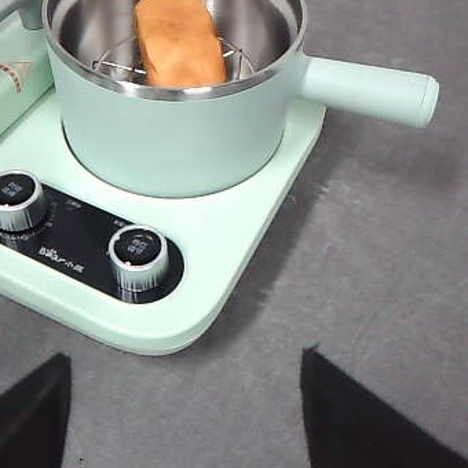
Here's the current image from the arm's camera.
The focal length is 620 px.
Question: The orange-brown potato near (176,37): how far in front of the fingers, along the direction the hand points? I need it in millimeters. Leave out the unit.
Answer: 271

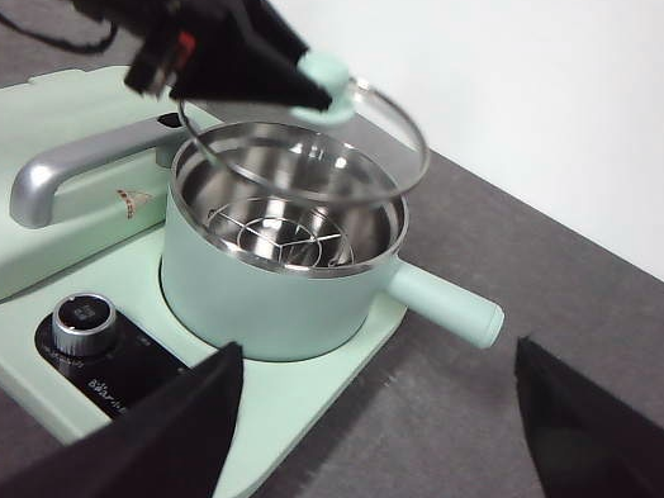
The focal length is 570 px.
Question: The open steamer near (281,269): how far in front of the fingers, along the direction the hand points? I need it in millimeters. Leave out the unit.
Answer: 183

